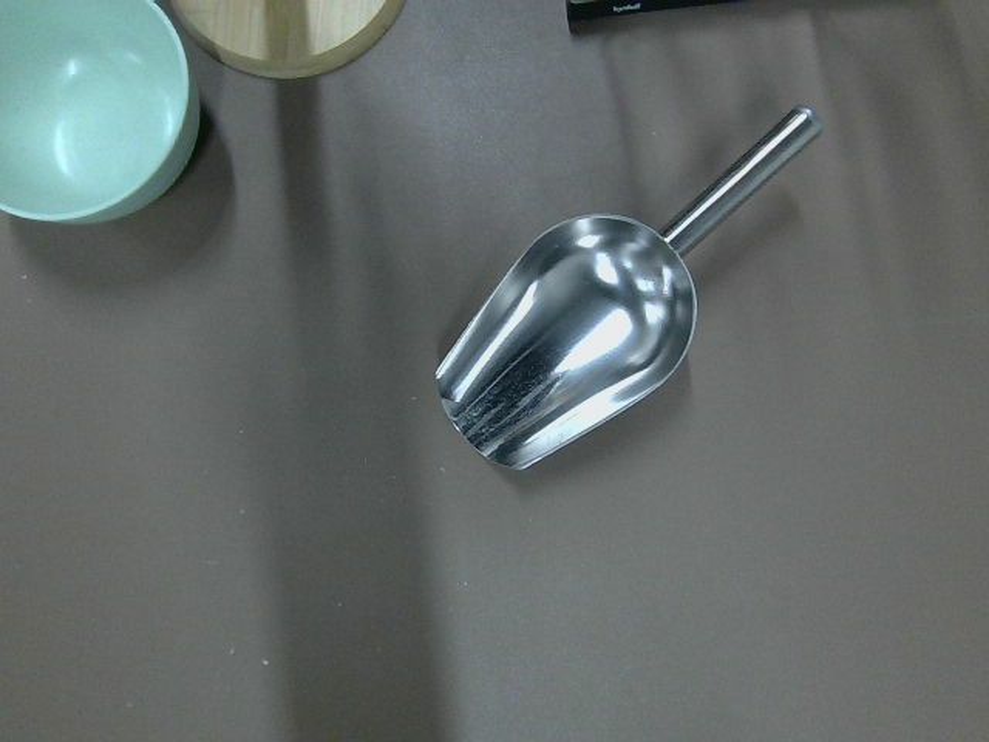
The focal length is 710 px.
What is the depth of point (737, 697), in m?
0.378
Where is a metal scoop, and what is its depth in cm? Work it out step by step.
Pixel: (584, 325)
Endpoints: (469, 441), (803, 107)
Size in the image = √((803 - 469)² + (441 - 107)²) = 472 px
Actual size ≈ 23.8 cm
Distance = focal length × actual size / size in the image = 710 × 23.8 / 472 = 35.8 cm
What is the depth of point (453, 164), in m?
0.411
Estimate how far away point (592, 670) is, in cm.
38.3
